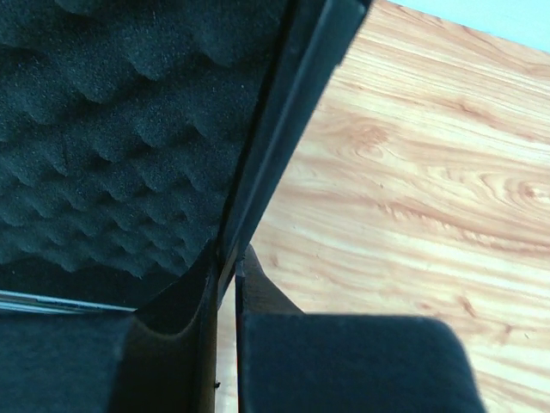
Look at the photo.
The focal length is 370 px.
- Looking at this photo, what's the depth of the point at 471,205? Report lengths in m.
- In this image, the depth of the point at 471,205 is roughly 0.327 m.
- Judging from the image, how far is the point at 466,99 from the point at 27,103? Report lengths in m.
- The point at 466,99 and the point at 27,103 sit about 0.355 m from each other.
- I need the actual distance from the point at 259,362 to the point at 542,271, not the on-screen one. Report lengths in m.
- The point at 542,271 lies at a distance from the point at 259,362 of about 0.378 m.
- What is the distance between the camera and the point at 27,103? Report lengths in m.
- The z-distance from the camera to the point at 27,103 is 0.108 m.
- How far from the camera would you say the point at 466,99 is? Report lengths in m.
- Along the camera's viewing axis, the point at 466,99 is 0.350 m out.
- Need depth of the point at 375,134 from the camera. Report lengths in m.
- The distance between the lens and the point at 375,134 is 0.319 m.
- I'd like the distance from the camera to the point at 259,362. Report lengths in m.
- In this image, the depth of the point at 259,362 is roughly 0.032 m.
